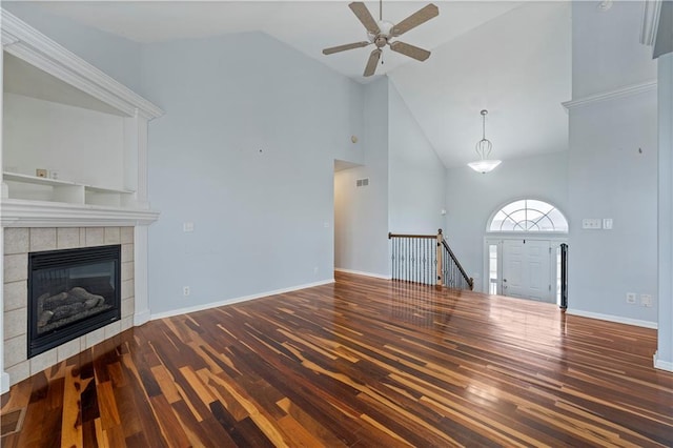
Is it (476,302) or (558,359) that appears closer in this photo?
(558,359)

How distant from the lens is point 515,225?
25.3 ft

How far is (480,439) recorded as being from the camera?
165cm

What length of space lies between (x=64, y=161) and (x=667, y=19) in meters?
5.54

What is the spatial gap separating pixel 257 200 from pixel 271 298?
5.35ft

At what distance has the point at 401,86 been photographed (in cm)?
656

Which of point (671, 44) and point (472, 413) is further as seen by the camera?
point (671, 44)

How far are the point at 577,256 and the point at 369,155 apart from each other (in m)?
4.31

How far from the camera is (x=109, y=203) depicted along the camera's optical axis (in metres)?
3.49

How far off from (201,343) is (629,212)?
5180mm

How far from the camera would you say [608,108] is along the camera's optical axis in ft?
11.9

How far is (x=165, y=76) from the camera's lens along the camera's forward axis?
3814 millimetres

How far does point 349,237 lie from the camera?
720cm

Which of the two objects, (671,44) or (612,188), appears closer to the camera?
(671,44)

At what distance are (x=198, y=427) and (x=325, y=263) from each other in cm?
421

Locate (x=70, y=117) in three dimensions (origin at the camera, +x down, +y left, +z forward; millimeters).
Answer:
(-1189, 2958, 3205)

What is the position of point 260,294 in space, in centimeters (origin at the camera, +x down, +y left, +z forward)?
(118, 126, 477)

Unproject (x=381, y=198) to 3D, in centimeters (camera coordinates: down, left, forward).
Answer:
(-58, -101, 652)

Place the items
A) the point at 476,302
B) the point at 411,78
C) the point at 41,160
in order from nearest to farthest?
the point at 41,160, the point at 476,302, the point at 411,78

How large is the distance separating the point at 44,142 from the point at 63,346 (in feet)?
6.87

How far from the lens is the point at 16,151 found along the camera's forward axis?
2850 mm

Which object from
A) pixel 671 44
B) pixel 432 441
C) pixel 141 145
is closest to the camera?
pixel 432 441

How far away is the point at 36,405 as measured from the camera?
6.48 feet
